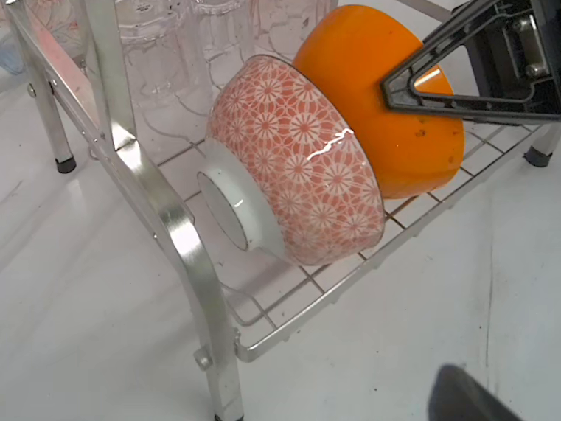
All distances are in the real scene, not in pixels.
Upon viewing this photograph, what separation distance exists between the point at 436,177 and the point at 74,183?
0.270 metres

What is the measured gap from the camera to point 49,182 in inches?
15.23

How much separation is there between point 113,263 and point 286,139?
17.9 centimetres

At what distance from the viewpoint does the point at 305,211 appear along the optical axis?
0.798ft

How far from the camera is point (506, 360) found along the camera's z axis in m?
0.335

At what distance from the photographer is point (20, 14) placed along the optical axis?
10.70 inches

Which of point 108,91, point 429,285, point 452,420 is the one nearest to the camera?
point 452,420

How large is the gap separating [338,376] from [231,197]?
0.129m

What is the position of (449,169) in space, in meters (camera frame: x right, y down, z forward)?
(0.087, -0.023, 0.286)

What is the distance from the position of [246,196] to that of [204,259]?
5.6 centimetres

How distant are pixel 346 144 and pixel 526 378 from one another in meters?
0.178

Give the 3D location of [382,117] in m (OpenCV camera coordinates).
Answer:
(0.050, -0.046, 0.265)

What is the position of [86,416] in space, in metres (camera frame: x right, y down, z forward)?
(-0.112, 0.108, 0.291)

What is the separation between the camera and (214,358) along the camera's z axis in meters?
0.228

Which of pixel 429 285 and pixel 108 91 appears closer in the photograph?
pixel 108 91

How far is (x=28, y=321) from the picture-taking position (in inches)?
12.54

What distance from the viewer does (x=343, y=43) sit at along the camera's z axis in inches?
10.79

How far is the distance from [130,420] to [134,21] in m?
0.221

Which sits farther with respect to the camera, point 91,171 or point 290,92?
point 91,171

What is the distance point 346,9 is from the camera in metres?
0.286

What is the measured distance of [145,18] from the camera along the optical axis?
0.975 ft

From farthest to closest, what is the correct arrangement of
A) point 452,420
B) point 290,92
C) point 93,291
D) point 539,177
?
1. point 539,177
2. point 93,291
3. point 290,92
4. point 452,420

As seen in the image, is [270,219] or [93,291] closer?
[270,219]
